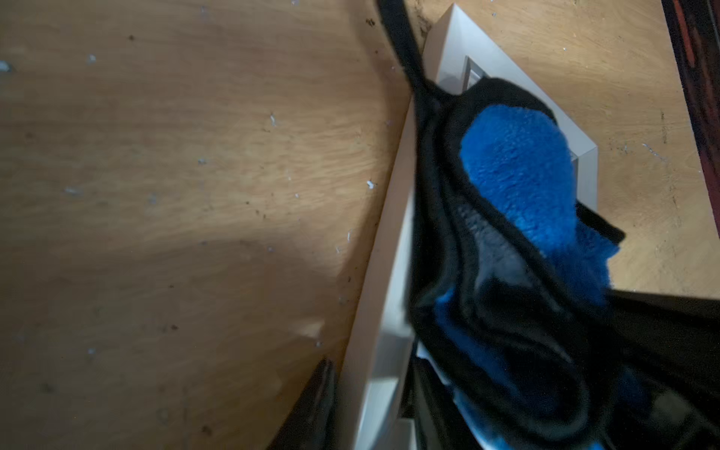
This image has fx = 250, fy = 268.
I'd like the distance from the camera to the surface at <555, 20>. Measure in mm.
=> 208 mm.
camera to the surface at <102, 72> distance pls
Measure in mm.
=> 76 mm.
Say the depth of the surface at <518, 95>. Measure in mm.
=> 103 mm.
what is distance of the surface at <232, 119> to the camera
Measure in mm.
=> 91 mm.
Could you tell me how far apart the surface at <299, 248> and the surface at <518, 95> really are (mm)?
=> 105 mm.
